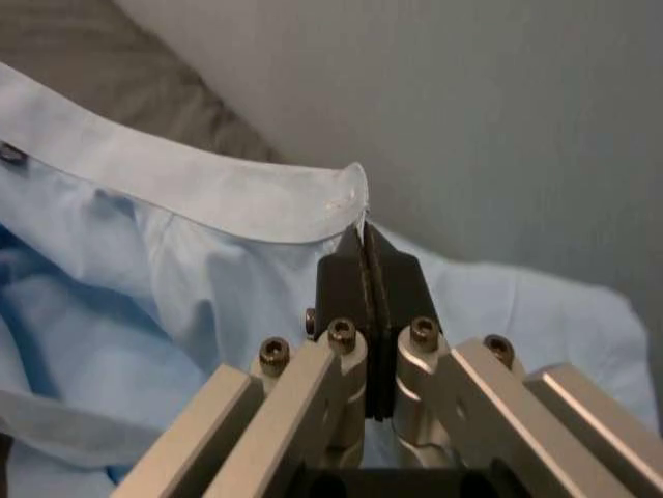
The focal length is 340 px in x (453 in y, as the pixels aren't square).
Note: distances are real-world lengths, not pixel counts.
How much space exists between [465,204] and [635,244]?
136 millimetres

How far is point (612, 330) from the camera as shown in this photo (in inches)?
7.46

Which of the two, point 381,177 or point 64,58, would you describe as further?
point 64,58

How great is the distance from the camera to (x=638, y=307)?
10.44 inches

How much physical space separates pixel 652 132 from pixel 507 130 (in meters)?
0.096

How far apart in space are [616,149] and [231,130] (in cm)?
53.4

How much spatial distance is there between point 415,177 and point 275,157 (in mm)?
260

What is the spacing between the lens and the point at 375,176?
16.66 inches

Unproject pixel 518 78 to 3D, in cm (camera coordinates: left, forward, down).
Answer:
(-16.0, 27.9, -10.9)

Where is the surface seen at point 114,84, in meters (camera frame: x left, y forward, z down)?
(0.407, 0.629, -0.236)

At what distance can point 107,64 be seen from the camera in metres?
0.685

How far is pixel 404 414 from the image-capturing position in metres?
0.093

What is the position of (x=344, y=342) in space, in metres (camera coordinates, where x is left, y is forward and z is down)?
(-0.004, 0.088, 0.018)

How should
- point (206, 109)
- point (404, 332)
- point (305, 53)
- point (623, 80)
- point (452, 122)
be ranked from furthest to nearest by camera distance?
1. point (206, 109)
2. point (305, 53)
3. point (452, 122)
4. point (623, 80)
5. point (404, 332)

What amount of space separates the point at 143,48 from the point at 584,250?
0.891 meters

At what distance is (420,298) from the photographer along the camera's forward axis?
10.4 cm

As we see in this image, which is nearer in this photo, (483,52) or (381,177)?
(483,52)

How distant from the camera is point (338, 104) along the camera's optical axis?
43.3 cm

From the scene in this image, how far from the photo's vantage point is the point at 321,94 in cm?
45.0

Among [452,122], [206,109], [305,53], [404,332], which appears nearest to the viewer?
[404,332]

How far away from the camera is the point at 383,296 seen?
0.343 ft

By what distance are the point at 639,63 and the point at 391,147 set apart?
0.714ft

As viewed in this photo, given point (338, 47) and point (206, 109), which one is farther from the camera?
point (206, 109)
